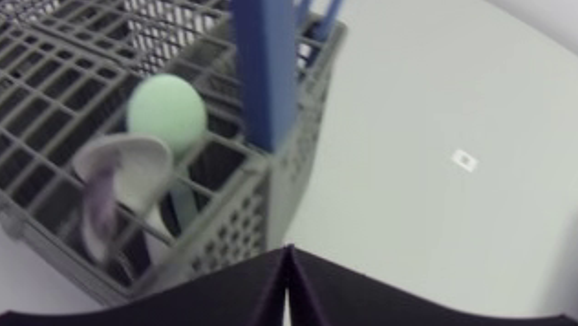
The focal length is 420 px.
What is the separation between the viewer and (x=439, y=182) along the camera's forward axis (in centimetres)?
27.8

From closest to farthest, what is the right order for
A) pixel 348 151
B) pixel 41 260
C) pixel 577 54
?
pixel 41 260
pixel 348 151
pixel 577 54

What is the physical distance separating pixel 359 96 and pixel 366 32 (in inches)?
3.65

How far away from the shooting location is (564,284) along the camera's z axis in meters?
0.23

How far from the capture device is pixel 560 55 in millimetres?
393

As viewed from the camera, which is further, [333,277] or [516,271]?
[516,271]

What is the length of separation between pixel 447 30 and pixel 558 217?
22.6cm

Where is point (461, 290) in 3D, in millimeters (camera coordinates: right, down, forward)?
(105, 78, 230)

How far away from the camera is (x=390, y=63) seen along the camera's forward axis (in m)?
0.35

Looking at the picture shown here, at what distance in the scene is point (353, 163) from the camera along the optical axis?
28.4cm

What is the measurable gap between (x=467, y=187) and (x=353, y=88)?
0.12m

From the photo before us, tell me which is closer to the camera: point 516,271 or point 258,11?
point 258,11

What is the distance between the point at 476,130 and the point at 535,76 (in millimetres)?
127

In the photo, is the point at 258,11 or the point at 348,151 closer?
the point at 258,11

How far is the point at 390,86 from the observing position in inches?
13.19

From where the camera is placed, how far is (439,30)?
395 millimetres

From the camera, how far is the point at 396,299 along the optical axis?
0.208ft

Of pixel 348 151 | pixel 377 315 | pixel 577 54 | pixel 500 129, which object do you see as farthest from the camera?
pixel 577 54

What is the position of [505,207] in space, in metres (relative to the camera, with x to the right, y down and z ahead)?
(0.154, 0.033, 0.267)

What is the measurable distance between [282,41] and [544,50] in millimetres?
414

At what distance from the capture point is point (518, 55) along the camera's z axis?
38.1 centimetres

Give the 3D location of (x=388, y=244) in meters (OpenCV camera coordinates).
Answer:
(0.061, 0.050, 0.248)

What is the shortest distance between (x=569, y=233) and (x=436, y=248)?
0.12 meters
